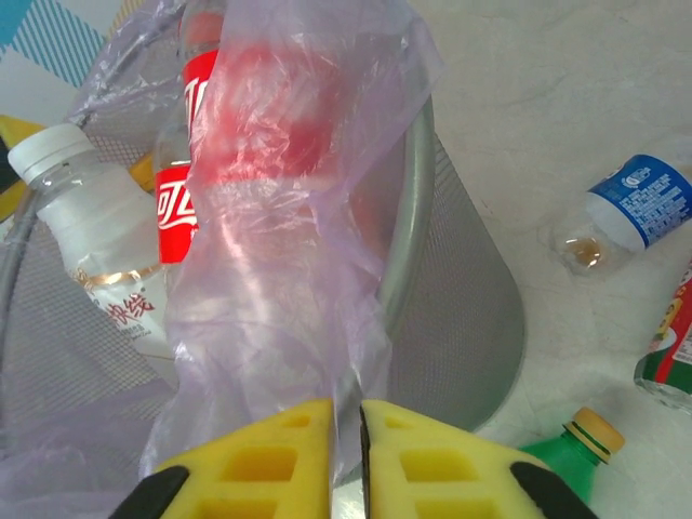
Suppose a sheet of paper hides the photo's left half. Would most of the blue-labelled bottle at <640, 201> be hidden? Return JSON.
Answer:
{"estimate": "no"}
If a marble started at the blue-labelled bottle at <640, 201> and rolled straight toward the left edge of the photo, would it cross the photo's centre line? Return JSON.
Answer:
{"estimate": "yes"}
